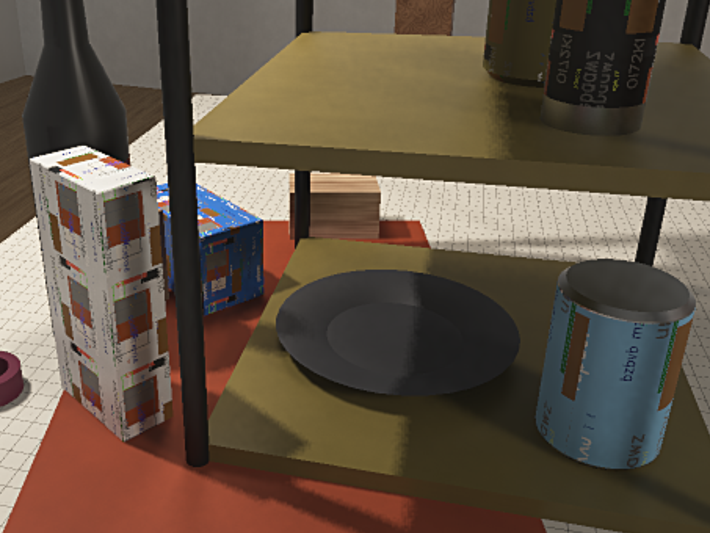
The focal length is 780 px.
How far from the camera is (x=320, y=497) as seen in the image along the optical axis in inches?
18.85

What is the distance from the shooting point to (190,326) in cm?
44.8

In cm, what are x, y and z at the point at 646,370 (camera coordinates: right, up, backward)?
(16.1, -5.8, -46.2)

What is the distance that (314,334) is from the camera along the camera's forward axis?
1.976 feet

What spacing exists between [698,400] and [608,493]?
152mm

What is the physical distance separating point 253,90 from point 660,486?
344mm

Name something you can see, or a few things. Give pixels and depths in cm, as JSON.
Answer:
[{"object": "box", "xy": [105, 286], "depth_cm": 45.8}, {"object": "can", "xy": [613, 362], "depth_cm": 46.2}]

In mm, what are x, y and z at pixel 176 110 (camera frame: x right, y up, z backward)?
(-92, 80, -389)

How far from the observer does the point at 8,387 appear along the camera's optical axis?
53.5 cm

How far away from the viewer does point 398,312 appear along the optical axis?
0.648 meters

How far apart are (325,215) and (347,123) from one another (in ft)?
1.205

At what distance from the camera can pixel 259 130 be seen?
417 millimetres

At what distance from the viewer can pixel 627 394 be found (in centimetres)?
46.9

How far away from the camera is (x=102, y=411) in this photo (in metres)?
0.519

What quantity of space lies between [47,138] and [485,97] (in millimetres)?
299
